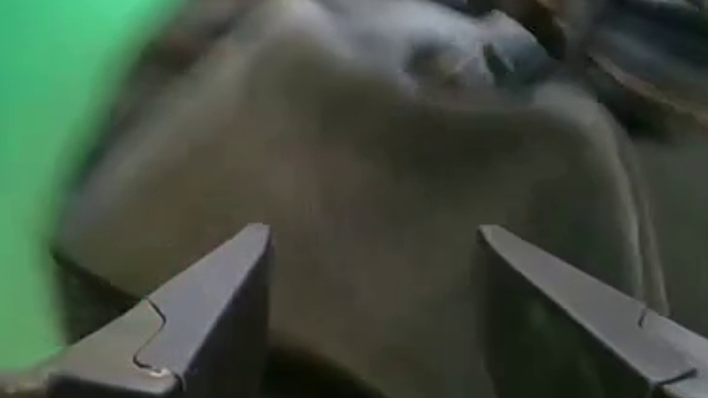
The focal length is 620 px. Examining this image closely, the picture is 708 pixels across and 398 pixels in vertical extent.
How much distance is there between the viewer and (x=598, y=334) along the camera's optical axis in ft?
0.228

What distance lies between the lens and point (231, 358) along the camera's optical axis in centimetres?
7.7

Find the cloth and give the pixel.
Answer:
[406, 160]

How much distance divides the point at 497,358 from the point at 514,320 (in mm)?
10

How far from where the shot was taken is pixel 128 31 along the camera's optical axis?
37.8cm

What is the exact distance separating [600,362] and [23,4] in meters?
0.406

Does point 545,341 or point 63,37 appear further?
point 63,37

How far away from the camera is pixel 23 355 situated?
0.269 m

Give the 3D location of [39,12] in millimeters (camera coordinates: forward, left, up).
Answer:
(367, 201, 118)

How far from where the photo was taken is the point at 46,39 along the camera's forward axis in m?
0.359

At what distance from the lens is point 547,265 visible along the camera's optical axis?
8.8 cm

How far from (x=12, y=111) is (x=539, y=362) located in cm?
33.6

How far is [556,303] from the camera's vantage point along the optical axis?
0.252ft

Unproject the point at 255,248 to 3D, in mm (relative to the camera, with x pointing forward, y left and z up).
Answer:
(92, 15, -7)

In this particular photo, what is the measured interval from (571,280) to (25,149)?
1.041 feet

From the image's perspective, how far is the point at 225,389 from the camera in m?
0.075
